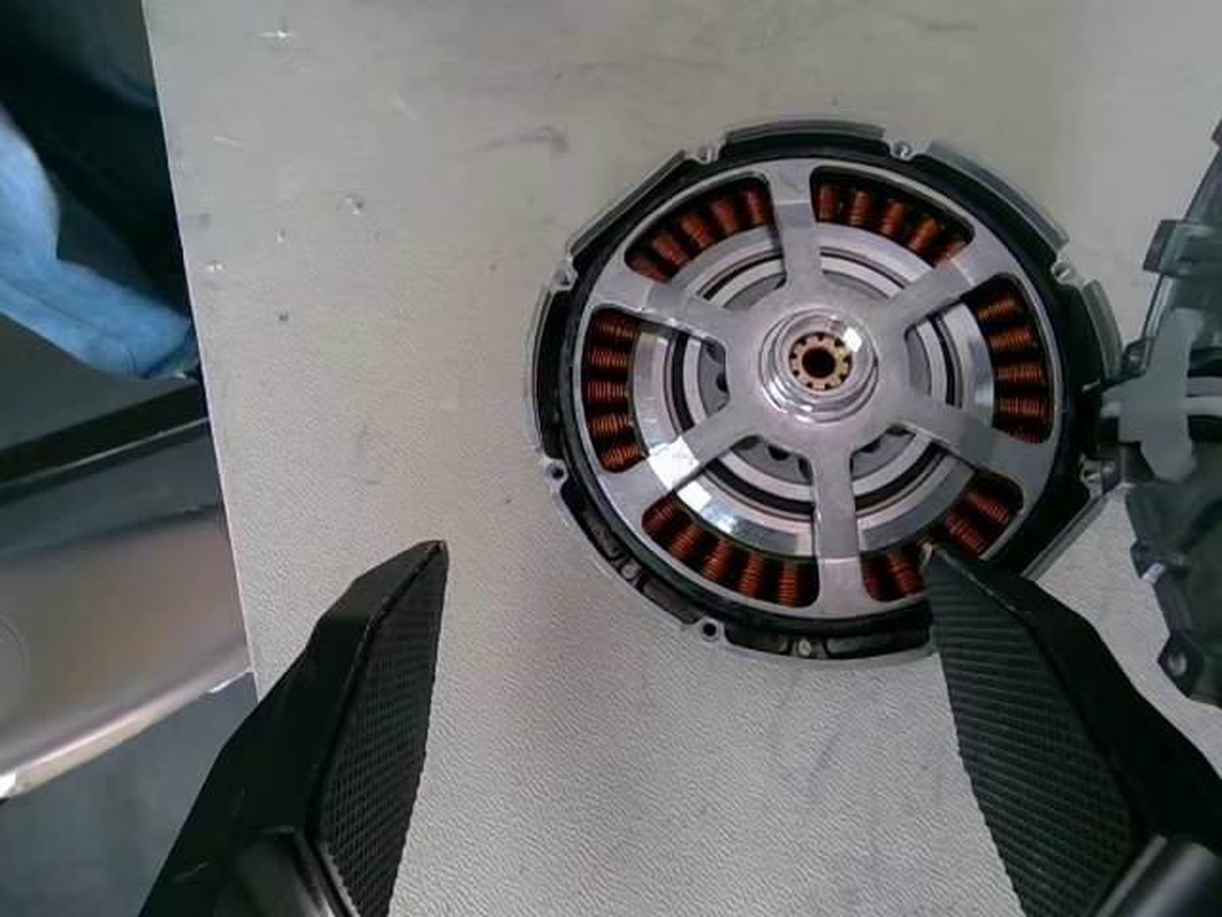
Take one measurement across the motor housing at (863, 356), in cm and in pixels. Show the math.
True size ≈ 8.8 cm
Endpoints: (600, 558), (1046, 216)
Size in pixels = √((1046 - 600)² + (558 - 216)²) = 562 px
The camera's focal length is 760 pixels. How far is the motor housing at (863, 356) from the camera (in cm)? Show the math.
Distance from the camera = focal length × true size / size in pixels = 760 × 8.8 / 562 = 11.9 cm
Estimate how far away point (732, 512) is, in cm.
12.2
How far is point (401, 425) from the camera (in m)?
0.15
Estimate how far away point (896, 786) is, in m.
0.13
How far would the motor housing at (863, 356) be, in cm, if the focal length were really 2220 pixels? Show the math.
Distance from the camera = focal length × true size / size in pixels = 2220 × 8.8 / 562 = 34.8 cm
